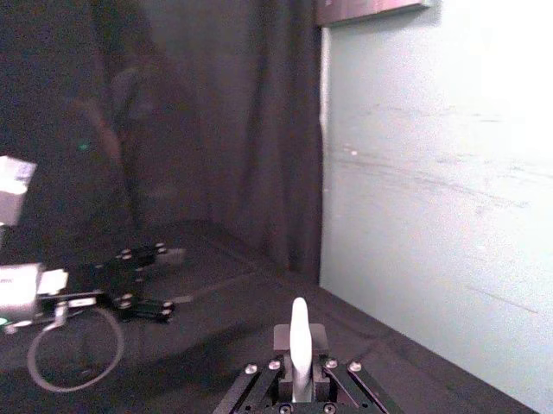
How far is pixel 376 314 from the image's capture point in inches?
35.22

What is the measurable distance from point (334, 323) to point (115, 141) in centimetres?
61.2

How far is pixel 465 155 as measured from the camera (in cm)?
64.8

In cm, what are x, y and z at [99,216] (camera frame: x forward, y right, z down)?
(80.2, -41.7, 2.2)

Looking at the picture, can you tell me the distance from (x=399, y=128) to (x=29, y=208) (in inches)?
32.21

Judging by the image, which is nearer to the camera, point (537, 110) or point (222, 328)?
point (222, 328)

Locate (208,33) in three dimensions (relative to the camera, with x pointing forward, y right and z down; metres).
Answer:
(0.773, -0.153, -0.399)

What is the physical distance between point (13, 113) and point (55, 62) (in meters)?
0.13

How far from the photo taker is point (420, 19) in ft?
2.17

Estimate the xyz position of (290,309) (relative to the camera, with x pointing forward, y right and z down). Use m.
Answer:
(0.521, 0.023, 0.156)

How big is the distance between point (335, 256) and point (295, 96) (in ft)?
1.49

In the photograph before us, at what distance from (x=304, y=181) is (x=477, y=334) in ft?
1.72

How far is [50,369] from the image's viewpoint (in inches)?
16.60

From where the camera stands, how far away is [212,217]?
0.93 meters

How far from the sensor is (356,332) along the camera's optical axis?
0.47 metres

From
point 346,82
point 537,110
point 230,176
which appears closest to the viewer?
point 537,110

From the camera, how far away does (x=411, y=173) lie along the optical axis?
74.2 centimetres

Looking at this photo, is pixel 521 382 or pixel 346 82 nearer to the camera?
pixel 521 382

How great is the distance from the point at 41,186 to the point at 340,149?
698 millimetres

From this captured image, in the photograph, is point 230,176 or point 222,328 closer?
point 222,328

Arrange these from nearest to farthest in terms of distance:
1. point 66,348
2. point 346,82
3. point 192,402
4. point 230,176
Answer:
point 192,402 < point 66,348 < point 346,82 < point 230,176

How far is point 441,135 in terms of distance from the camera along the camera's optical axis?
67.5 centimetres

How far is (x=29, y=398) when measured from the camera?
38.6cm
